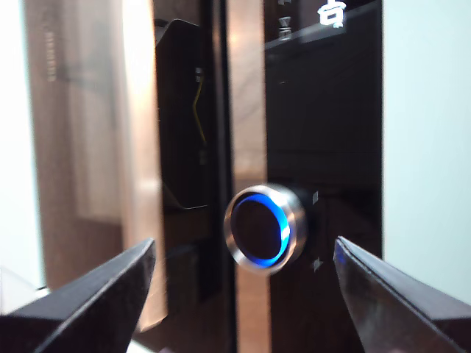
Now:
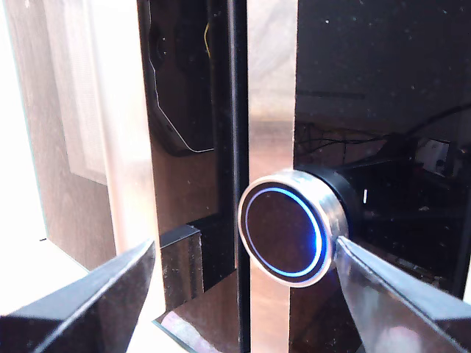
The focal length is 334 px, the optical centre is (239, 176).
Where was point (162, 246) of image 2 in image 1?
[164, 257]
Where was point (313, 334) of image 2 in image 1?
[288, 323]
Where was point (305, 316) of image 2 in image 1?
[281, 307]
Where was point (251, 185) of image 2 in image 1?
[236, 197]
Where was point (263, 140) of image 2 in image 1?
[245, 166]
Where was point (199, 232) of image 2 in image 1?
[195, 248]
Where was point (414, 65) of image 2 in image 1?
[338, 108]
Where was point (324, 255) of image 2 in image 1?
[291, 241]
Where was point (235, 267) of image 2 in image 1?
[224, 275]
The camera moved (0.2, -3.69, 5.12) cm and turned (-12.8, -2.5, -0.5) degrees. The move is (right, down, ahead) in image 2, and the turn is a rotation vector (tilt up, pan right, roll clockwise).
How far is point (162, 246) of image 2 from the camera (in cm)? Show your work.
Match in image 1: (164, 257)
Lens distortion: small
Without the rotation = (164, 257) rotated by (12.8, 2.5, 0.5) degrees = (181, 180)
Shift in y = 180 - 246 = -66 px
Pixels from centre = 180 - 176 = 4 px
Depth = (focal length * move down - pixels from centre * move ahead) / shift = (334 * (-3.69) - 4 * 5.12) / (-66) = (-1232.46 - 20.48) / (-66) = -1252.94 / (-66) = 19.0 cm
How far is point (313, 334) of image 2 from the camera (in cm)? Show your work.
Match in image 1: (288, 323)
Lens distortion: small
Without the rotation = (288, 323) rotated by (12.8, 2.5, 0.5) degrees = (298, 242)
Shift in y = 242 - 334 = -92 px
Pixels from centre = 242 - 176 = 66 px
Depth = (focal length * move down - pixels from centre * move ahead) / shift = (334 * (-3.69) - 66 * 5.12) / (-92) = (-1232.46 - 337.92) / (-92) = -1570.38 / (-92) = 17.1 cm
